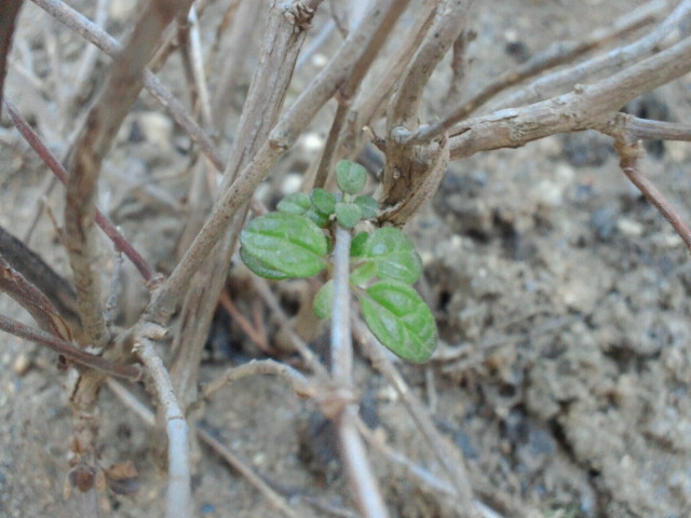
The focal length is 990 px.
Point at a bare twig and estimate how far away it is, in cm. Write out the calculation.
Pixel: (199, 67)
Edge pixels: (192, 5), (209, 127)
Size in the image = √((209 − 192)² + (127 − 5)²) = 123 px
Actual size ≈ 2.5 cm
Depth = focal length × actual size / size in the image = 990 × 2.5 / 123 = 20.1 cm
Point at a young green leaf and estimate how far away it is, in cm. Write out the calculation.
Pixel: (283, 246)
Edge pixels: (240, 241), (327, 250)
Size in the image = √((327 − 240)² + (250 − 241)²) = 87 px
Actual size ≈ 1.2 cm
Depth = focal length × actual size / size in the image = 990 × 1.2 / 87 = 13.7 cm
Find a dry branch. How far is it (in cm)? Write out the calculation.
Pixel: (420, 419)
Edge pixels: (355, 319), (472, 512)
Size in the image = √((472 − 355)² + (512 − 319)²) = 226 px
Actual size ≈ 3.0 cm
Depth = focal length × actual size / size in the image = 990 × 3.0 / 226 = 13.1 cm
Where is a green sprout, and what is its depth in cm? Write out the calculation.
Pixel: (367, 259)
Edge pixels: (279, 205), (436, 332)
Size in the image = √((436 − 279)² + (332 − 205)²) = 202 px
Actual size ≈ 2.8 cm
Depth = focal length × actual size / size in the image = 990 × 2.8 / 202 = 13.7 cm
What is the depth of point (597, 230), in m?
0.228
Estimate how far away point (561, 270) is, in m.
0.221
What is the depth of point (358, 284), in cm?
13.5
